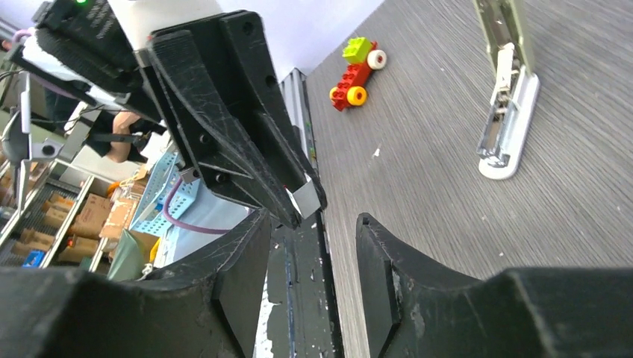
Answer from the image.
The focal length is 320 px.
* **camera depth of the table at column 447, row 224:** 11.7 inches.
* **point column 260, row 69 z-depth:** 7.6 inches.
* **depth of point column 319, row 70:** 25.7 inches.
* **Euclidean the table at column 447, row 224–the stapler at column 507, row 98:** 4.8 inches.
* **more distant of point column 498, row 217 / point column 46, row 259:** Point column 46, row 259.
